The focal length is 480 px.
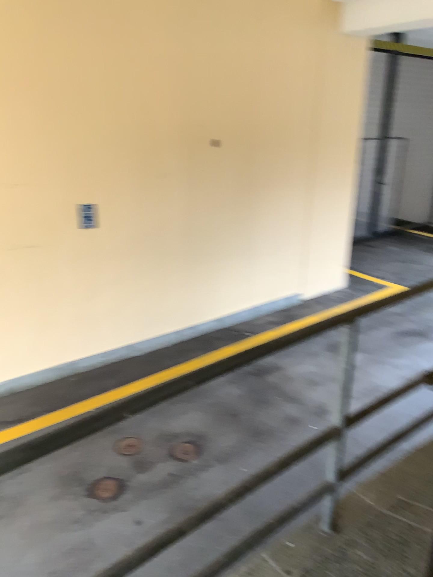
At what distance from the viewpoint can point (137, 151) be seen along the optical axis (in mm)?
4516

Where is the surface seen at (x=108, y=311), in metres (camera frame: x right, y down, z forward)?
(-1.08, 0.29, 4.80)

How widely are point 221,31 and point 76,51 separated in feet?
4.93

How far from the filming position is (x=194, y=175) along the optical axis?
4887mm

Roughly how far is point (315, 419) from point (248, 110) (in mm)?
3143

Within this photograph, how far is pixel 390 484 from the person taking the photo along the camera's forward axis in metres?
2.15

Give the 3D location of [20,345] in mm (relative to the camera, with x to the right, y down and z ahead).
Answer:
(-1793, 576, 4383)

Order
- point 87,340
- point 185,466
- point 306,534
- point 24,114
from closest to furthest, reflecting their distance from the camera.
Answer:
1. point 306,534
2. point 185,466
3. point 24,114
4. point 87,340

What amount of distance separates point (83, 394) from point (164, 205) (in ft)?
6.55

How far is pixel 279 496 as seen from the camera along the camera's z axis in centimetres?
312

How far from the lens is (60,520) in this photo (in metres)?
3.05

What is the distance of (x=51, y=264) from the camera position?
4.36 meters

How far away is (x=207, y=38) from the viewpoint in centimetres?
465

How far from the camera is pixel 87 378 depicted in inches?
182

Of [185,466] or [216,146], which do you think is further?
[216,146]

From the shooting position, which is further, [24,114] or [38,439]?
[24,114]

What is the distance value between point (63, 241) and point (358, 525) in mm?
3410

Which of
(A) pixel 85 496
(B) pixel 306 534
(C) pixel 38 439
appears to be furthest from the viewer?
(A) pixel 85 496

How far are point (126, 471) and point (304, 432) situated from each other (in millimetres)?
1435

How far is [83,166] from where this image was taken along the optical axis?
168 inches

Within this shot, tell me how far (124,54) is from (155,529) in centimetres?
381

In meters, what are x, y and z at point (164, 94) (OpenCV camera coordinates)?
(-0.48, -1.78, 4.53)

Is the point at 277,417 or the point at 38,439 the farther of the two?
the point at 277,417
